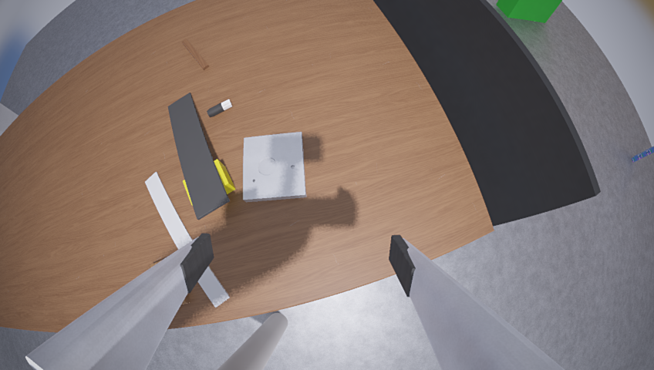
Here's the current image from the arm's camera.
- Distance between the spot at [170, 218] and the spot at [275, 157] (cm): 19 cm
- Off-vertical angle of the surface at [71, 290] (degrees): 90°
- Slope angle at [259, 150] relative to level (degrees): 0°
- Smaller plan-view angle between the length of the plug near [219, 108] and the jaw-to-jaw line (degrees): 27°
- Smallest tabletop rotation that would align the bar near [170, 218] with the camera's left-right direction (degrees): 51°
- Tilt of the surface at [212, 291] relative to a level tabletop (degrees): 0°
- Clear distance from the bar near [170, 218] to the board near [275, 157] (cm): 10 cm
